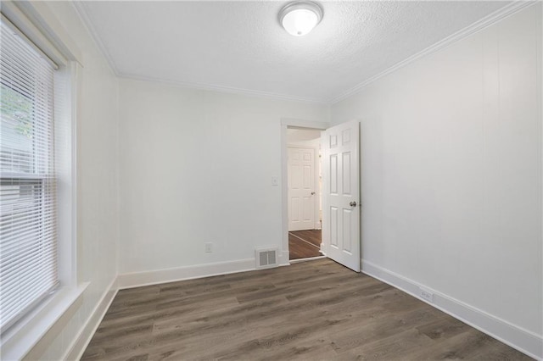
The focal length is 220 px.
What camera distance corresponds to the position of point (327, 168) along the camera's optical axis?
3.59m

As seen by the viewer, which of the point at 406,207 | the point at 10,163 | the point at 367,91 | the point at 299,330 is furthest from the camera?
the point at 367,91

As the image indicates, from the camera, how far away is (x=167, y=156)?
2.81 m

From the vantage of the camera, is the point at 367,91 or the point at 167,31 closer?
the point at 167,31

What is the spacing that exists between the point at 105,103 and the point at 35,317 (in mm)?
1862

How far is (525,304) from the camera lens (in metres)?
1.60

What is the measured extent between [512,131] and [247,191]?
8.72ft

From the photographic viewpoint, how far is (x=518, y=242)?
163 centimetres

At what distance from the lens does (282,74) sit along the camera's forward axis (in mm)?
2680

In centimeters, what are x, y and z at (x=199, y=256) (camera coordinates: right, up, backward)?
(-94, -99, -293)

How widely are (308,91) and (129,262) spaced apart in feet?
10.6

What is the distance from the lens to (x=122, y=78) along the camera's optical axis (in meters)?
2.66

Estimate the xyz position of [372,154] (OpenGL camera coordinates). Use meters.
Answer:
(1.30, 0.34, -2.90)

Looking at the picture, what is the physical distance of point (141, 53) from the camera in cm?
222

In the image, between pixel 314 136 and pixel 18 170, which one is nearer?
pixel 18 170

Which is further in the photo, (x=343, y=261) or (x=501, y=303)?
(x=343, y=261)

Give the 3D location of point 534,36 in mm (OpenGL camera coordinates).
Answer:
(1816, 992, -1544)

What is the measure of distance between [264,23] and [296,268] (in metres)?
2.92

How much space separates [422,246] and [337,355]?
142 cm

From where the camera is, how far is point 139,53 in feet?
7.28

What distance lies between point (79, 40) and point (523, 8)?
126 inches

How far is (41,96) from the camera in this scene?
1.35m

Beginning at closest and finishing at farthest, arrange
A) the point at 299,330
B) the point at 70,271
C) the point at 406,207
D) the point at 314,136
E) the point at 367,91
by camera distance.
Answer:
the point at 70,271
the point at 299,330
the point at 406,207
the point at 367,91
the point at 314,136
